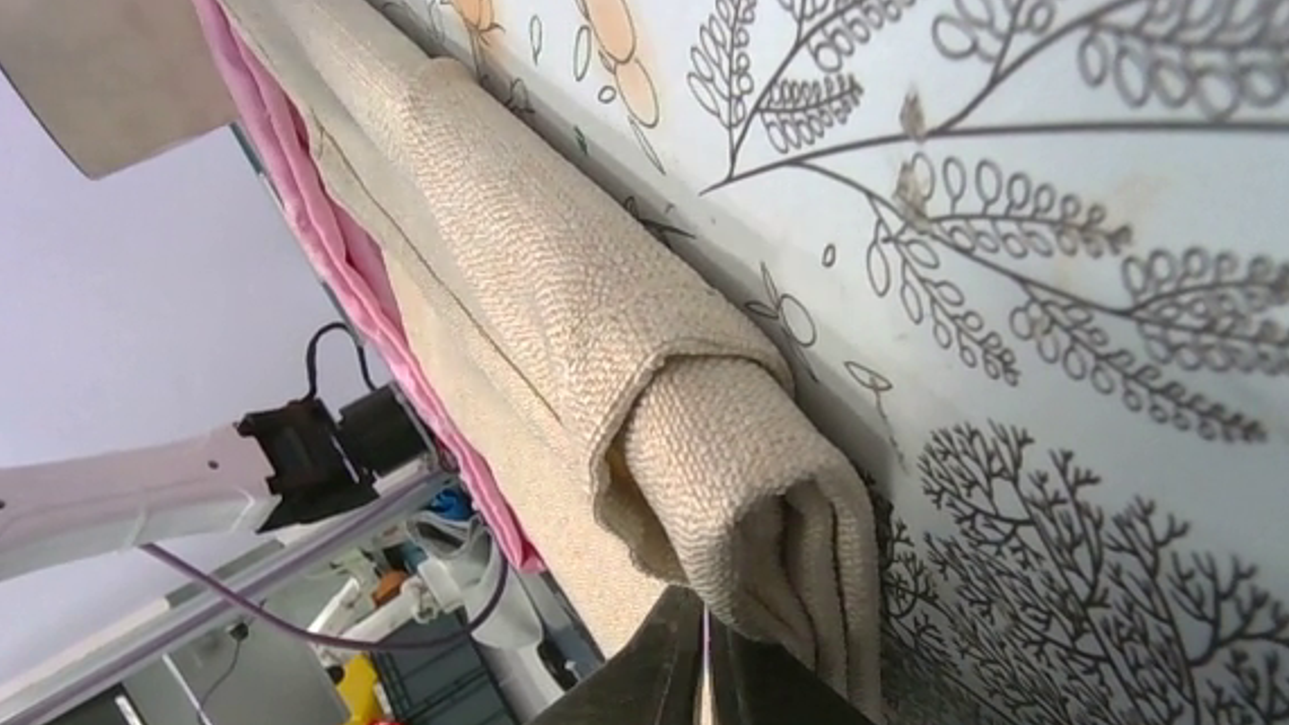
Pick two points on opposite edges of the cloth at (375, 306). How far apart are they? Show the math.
Real size ~ 26.0 cm
Endpoints: (194, 5), (534, 570)
Size in pixels = sqrt((534 - 194)**2 + (570 - 5)**2) = 659 px
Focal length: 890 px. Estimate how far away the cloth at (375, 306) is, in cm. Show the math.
Depth = focal length * real size / size in pixels = 890 * 26.0 / 659 = 35.1 cm
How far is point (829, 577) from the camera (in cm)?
9.9
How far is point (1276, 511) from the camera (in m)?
0.050
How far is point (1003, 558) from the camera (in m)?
0.079
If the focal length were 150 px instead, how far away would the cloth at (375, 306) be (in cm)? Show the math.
Depth = focal length * real size / size in pixels = 150 * 26.0 / 659 = 5.9 cm
